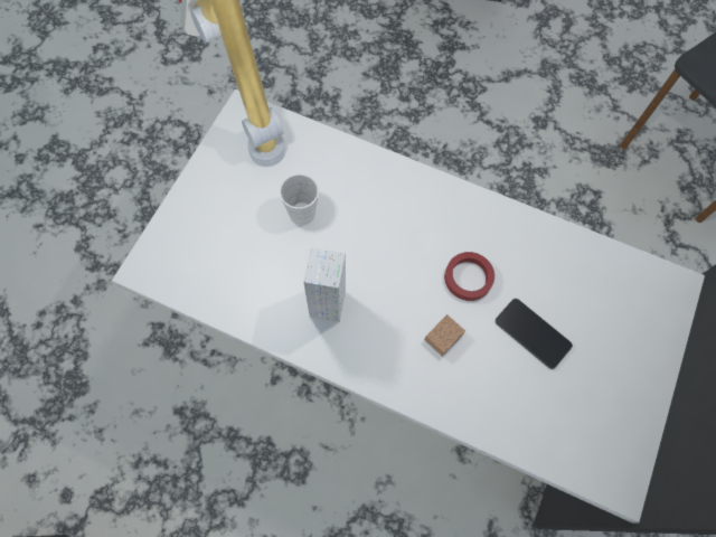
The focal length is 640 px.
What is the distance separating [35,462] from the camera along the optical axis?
193.3cm

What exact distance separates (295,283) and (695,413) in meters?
0.822

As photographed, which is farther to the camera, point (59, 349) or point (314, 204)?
point (59, 349)

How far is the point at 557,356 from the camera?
4.346 ft

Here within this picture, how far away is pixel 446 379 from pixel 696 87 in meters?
1.328

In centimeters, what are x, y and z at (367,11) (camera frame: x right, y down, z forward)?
(3.9, -105.7, 261.4)

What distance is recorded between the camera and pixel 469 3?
2.639m

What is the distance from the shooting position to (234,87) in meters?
2.461

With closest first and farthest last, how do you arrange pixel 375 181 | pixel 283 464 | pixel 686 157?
pixel 375 181
pixel 283 464
pixel 686 157

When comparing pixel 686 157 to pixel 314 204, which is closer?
pixel 314 204

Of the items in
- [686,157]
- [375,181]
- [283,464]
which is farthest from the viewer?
[686,157]

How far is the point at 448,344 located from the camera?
1.308 meters

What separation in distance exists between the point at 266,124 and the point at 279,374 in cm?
93.4

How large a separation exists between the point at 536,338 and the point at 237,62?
82.6 centimetres

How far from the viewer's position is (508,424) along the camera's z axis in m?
1.279

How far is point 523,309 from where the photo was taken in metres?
1.362

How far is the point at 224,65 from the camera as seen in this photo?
8.201 feet

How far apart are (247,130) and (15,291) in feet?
4.065

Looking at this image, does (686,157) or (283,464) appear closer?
(283,464)

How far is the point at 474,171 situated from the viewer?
2.340m

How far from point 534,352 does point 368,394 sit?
0.357 meters

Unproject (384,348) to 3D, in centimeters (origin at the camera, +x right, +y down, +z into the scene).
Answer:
(5.5, 16.8, 133.3)

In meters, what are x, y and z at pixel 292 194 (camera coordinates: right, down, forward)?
(-0.145, -0.165, 1.411)
